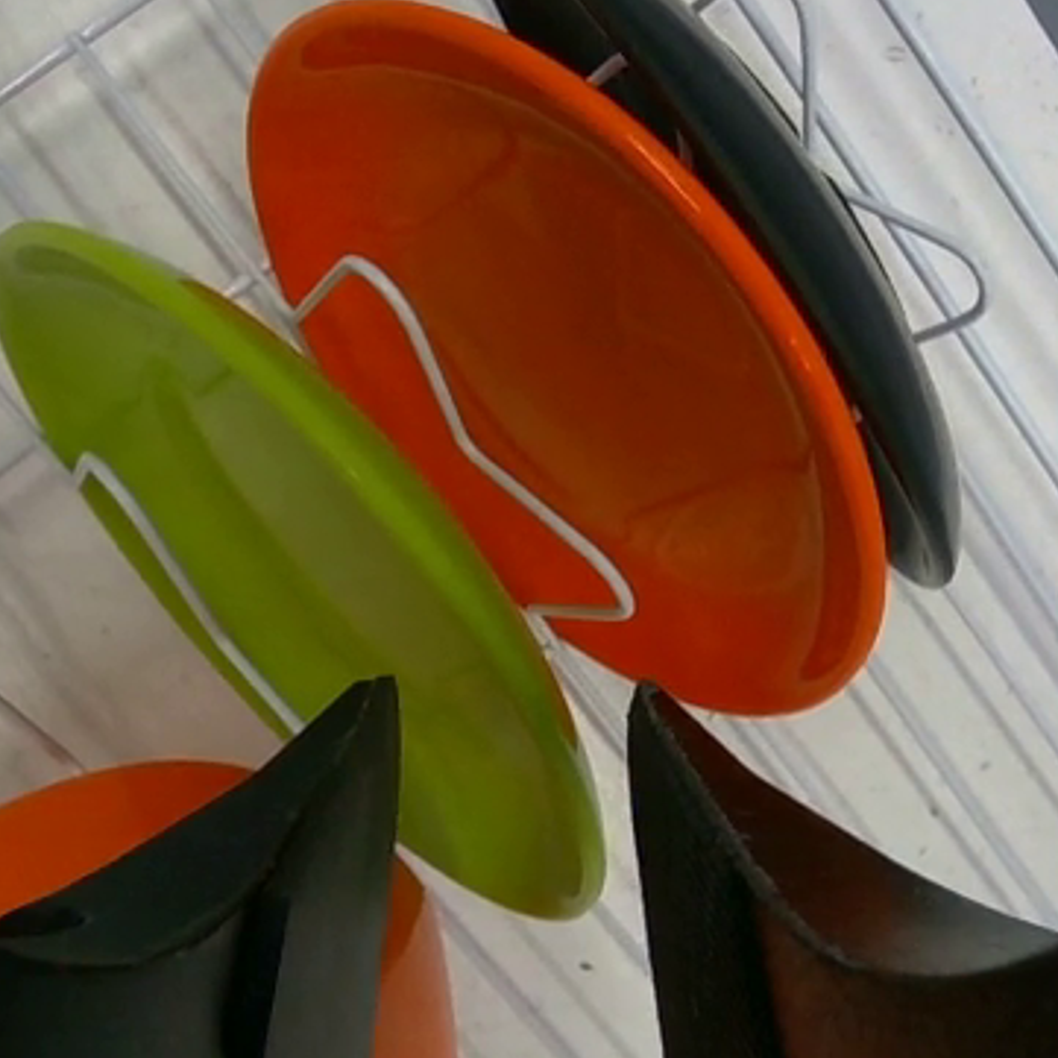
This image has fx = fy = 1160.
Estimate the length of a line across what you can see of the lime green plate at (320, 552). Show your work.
True size: about 13.2 cm
Edge pixels: (21, 225), (601, 870)
Apparent size = sqrt((601 - 21)^2 + (870 - 225)^2) = 867 px
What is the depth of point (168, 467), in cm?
21.5
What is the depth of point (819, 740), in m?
0.312
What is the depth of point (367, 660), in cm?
20.3
